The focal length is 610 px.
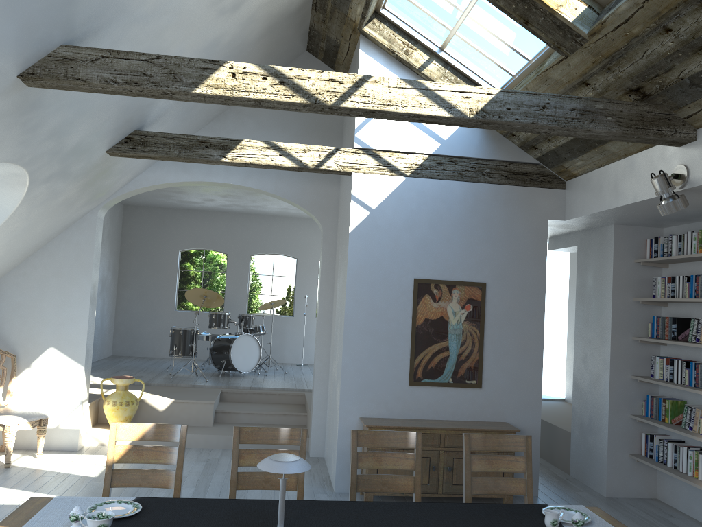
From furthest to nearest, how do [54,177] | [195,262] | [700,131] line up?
[195,262], [54,177], [700,131]

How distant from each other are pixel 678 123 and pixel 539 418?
3.13m

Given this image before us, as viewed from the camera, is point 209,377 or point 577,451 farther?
point 209,377

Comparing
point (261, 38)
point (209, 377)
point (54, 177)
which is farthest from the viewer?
point (209, 377)

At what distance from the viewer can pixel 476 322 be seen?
6.06m

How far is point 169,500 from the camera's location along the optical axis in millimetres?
3158

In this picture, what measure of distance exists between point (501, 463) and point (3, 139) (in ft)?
13.4

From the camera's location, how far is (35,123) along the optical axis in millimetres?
4410

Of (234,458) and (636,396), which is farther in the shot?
(636,396)

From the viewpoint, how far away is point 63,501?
10.0 feet

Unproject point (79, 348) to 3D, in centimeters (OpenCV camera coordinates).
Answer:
(-304, 95, 680)

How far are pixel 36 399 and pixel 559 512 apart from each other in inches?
226

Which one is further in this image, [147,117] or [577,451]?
[577,451]

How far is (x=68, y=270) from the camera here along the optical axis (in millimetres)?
6831

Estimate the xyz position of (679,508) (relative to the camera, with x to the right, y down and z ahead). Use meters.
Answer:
(3.15, 2.35, 5.85)

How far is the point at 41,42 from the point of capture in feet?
12.0

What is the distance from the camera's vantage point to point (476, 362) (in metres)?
6.03

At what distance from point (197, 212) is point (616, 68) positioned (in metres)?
9.28

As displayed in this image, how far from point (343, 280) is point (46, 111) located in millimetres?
3082

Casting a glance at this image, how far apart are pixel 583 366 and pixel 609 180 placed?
231 centimetres

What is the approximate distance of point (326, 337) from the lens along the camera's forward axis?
7.14m

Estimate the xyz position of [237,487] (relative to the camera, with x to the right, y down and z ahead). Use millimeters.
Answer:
(-697, 1376, 3737)

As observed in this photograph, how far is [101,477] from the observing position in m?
5.86
